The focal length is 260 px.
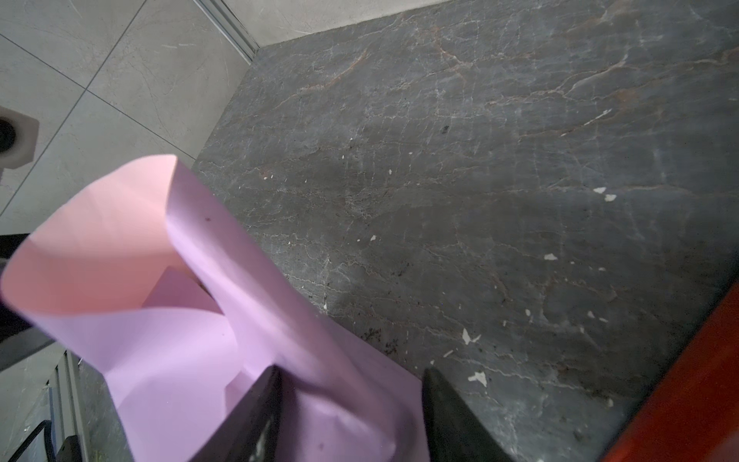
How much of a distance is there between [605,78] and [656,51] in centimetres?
3.0

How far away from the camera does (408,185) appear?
25.3 cm

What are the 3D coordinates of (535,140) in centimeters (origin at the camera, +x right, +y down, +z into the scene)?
(14.6, -6.8, 20.8)

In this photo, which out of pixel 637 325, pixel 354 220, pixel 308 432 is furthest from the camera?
pixel 354 220

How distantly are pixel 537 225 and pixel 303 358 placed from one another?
0.619 feet

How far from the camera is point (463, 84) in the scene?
0.861ft

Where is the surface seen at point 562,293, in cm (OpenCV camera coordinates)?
(13.4, 3.8, 16.6)

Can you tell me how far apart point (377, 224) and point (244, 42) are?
2.010 feet

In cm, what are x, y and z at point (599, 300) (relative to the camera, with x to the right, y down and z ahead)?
(14.8, 3.9, 15.6)

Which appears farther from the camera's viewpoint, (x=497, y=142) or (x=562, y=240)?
(x=497, y=142)

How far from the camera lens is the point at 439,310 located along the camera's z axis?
19.9 centimetres

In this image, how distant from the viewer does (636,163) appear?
170mm

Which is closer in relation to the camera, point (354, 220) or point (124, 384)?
point (124, 384)

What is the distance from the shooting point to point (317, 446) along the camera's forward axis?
78 millimetres

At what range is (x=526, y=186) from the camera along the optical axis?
7.83 inches

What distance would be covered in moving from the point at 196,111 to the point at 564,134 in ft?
2.246

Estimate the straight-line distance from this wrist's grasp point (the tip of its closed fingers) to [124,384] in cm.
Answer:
10.4

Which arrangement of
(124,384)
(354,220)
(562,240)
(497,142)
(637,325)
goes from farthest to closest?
1. (354,220)
2. (497,142)
3. (562,240)
4. (637,325)
5. (124,384)

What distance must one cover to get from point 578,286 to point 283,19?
2.046ft

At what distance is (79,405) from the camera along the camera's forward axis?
422 mm

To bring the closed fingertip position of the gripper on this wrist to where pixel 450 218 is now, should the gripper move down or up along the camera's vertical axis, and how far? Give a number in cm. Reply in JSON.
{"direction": "up", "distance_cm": 6.0}

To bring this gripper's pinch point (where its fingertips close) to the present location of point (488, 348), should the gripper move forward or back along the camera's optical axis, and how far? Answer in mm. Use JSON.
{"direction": "forward", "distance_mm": 81}

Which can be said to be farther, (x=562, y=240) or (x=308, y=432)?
(x=562, y=240)

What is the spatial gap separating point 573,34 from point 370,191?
0.707 feet

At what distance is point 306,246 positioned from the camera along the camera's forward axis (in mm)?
294

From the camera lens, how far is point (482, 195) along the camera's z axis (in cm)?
21.3

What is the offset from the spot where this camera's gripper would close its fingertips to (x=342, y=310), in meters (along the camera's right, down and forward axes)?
(-0.010, 0.019, 0.147)
